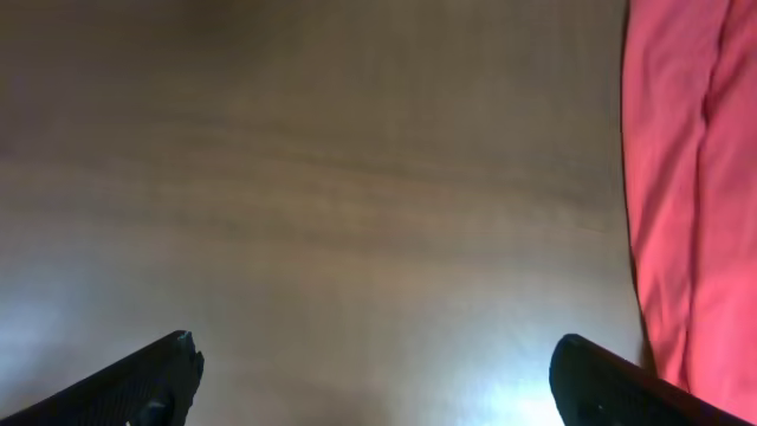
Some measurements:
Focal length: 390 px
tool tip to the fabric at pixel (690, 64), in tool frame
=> Right by 262 millimeters; up by 52 millimeters; forward by 272 millimeters
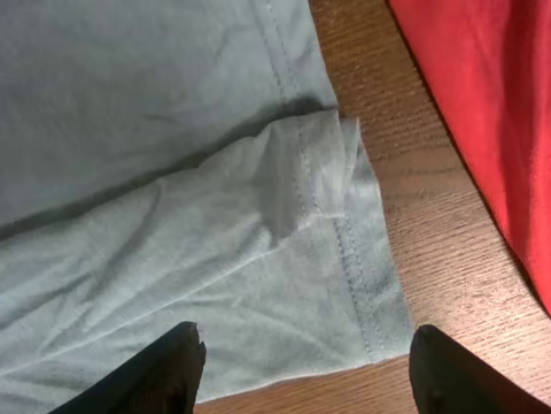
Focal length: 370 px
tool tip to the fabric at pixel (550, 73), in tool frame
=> Right by 92 millimeters; up by 59 millimeters; forward by 77 millimeters
